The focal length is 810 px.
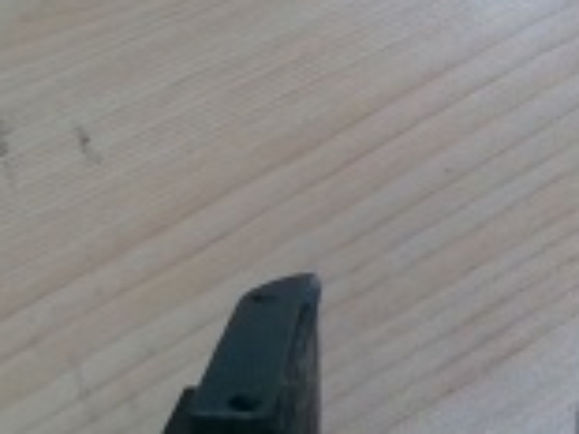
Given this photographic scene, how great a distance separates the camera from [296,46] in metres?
0.226

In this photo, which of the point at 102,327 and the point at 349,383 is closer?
the point at 349,383

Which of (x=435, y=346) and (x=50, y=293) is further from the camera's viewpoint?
(x=50, y=293)

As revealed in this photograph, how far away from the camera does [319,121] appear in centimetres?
20.7

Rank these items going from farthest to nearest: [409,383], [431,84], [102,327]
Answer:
[431,84] > [102,327] > [409,383]

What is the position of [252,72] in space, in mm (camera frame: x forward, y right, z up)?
(224, -9, 38)

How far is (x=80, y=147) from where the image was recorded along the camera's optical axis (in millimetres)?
222

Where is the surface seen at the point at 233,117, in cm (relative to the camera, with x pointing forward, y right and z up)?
(21.5, -1.4, 2.5)

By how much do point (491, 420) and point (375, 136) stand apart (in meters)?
0.079

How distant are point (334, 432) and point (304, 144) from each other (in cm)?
7.7

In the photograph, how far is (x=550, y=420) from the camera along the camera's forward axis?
0.477 ft

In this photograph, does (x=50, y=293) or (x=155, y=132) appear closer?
(x=50, y=293)

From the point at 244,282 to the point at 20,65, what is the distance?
0.366 ft

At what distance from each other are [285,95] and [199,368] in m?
0.079

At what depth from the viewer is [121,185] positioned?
210 millimetres

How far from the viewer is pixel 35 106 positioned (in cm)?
23.6

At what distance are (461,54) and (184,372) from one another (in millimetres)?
106

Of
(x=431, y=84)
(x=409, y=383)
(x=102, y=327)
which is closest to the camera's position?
(x=409, y=383)

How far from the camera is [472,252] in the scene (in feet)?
0.565

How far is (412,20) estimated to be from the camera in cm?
22.1

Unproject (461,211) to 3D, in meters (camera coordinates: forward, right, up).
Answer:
(0.179, 0.039, 0.001)

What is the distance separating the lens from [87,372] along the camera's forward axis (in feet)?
0.584
